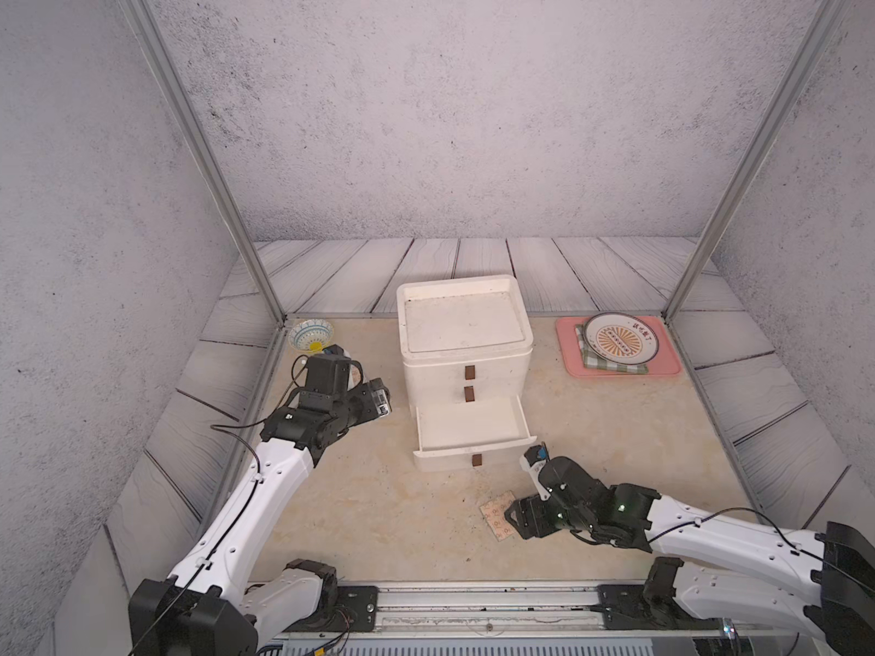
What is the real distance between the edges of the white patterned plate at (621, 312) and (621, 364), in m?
0.17
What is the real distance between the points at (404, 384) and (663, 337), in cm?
76.3
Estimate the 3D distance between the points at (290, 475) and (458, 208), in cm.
75.5
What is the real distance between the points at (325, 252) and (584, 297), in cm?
75.5
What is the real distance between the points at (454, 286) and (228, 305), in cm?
56.1
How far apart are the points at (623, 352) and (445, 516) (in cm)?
64.3
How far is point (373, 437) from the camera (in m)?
0.98
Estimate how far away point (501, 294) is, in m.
0.95
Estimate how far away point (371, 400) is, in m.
0.71
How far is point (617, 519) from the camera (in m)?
0.58
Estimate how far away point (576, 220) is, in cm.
104.8
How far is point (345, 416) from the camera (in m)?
0.65
